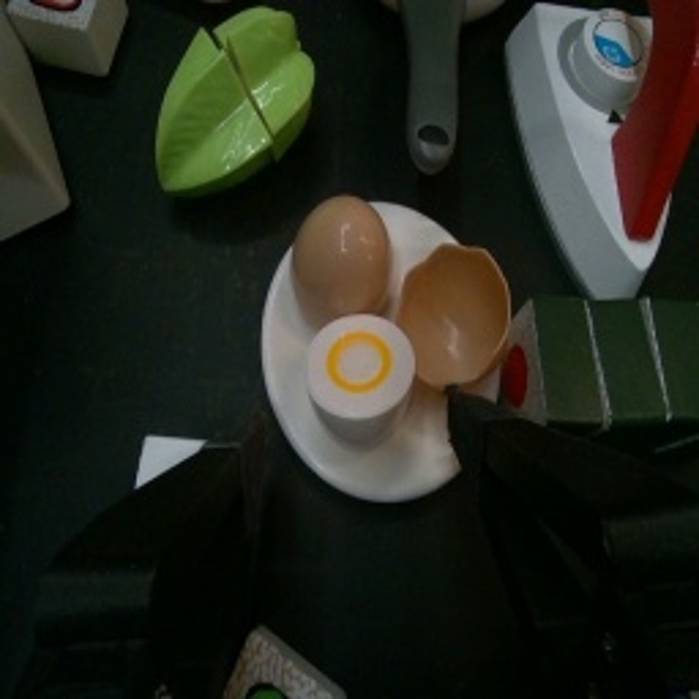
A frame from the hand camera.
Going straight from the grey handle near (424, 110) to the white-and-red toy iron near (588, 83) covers 9.3 cm.
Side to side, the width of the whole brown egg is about 3.7 cm.
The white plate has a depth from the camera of 16.4 cm.
